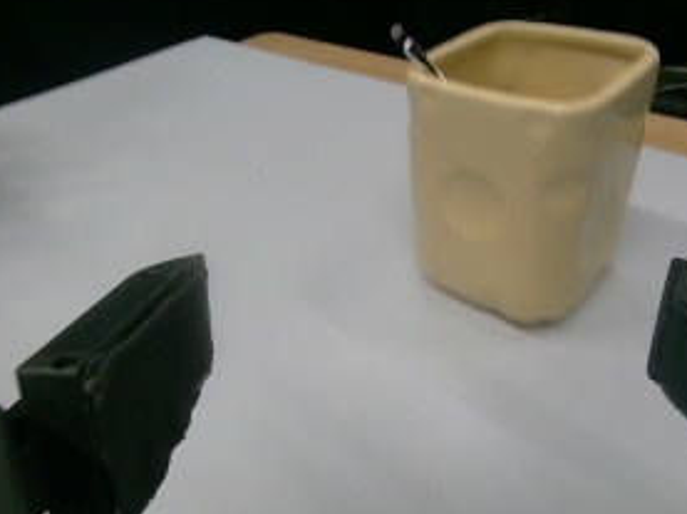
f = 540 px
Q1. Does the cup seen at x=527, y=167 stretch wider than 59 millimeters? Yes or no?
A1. yes

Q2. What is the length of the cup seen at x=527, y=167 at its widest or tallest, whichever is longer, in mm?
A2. 138 millimeters

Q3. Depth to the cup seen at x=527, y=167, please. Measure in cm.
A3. 19.6 centimeters

